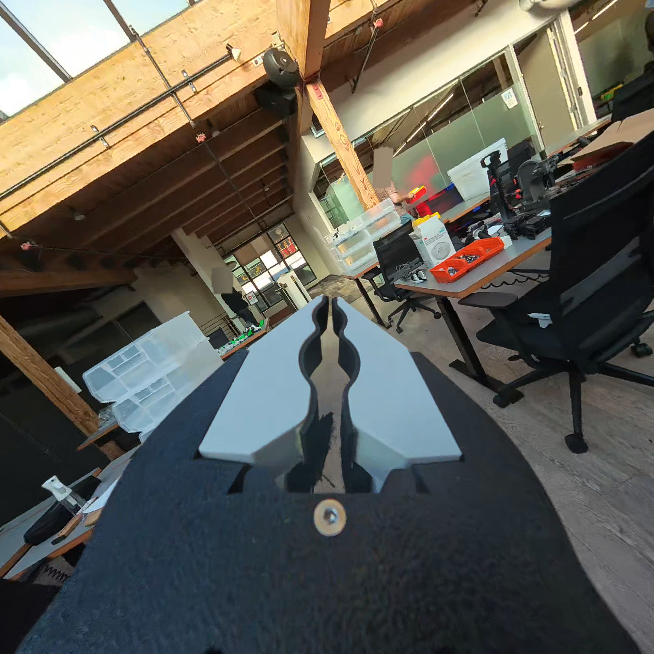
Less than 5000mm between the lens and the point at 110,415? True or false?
true

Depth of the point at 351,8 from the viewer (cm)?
314cm

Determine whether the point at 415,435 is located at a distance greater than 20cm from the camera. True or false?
false

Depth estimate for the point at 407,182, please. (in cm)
496cm

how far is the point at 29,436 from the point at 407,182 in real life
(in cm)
697cm

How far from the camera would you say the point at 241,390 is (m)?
0.08m

